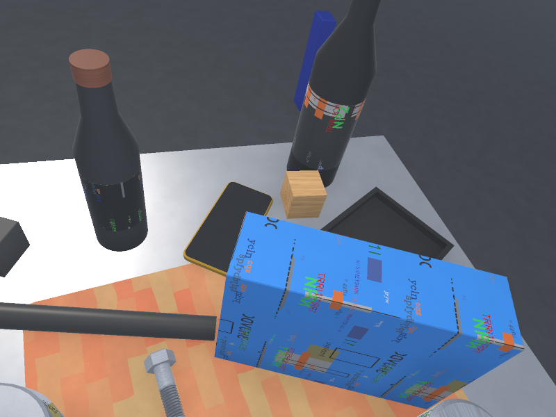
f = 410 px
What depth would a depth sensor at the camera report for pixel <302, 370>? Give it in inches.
15.8

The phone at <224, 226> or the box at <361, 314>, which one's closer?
box

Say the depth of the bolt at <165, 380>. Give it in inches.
14.9

